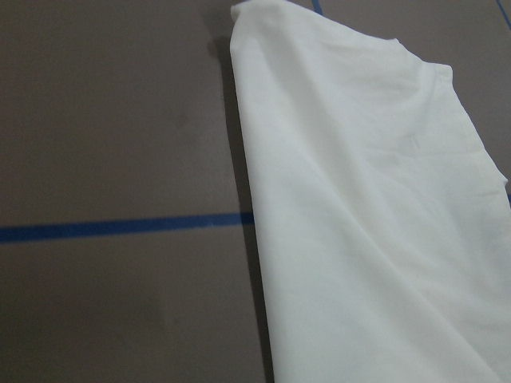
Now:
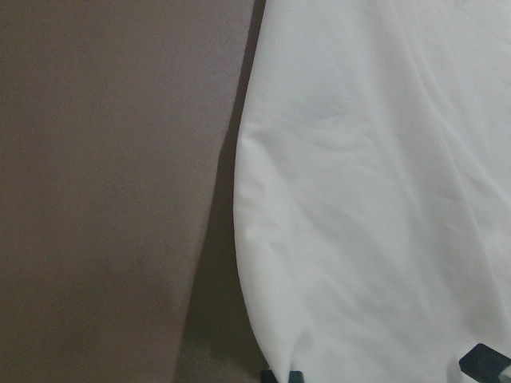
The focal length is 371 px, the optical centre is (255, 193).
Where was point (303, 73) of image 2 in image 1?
[330, 369]
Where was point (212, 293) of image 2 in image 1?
out of view
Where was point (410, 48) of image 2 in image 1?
[400, 251]
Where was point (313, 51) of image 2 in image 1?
[329, 341]
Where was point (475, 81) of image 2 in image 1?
[463, 227]
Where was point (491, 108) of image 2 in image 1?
[487, 241]
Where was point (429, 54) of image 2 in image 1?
[417, 240]
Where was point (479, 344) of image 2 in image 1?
out of view
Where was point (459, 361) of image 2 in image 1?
out of view
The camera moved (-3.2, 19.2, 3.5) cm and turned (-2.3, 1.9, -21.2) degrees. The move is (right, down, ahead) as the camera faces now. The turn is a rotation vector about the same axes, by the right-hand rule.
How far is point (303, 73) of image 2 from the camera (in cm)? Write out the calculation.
Match in image 1: (330, 369)
Lens distortion: small
Without the rotation = (330, 369) rotated by (2.3, -1.9, 21.2) degrees = (252, 363)
Parallax in y = 363 - 73 = 290 px
Pixels from centre = 363 - 193 = 170 px
Depth = (focal length × move down - pixels from centre × move ahead) / parallax = (371 × 19.2 - 170 × 3.5) / 290 = (7123.2 - 595) / 290 = 6528.2 / 290 = 22.5 cm
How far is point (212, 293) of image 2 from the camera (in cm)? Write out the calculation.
Match in image 1: out of view, so can't triangulate
Estimated depth ≈ 17.9 cm
